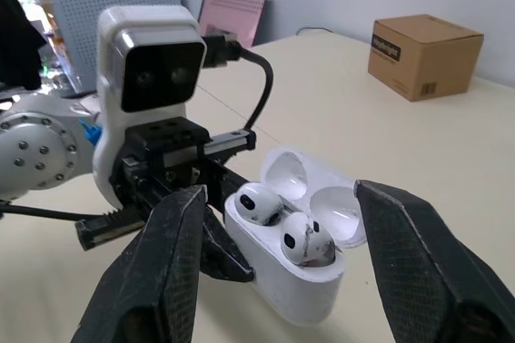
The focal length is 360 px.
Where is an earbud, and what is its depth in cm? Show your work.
Location: (307, 243)
Opposite edges: (281, 239), (332, 239)
Size in the image = 332 - 281 = 51 px
Actual size ≈ 1.7 cm
Depth = focal length · actual size / size in the image = 360 · 1.7 / 51 = 12.0 cm
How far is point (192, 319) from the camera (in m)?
0.075
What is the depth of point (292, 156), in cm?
17.5
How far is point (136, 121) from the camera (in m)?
0.196
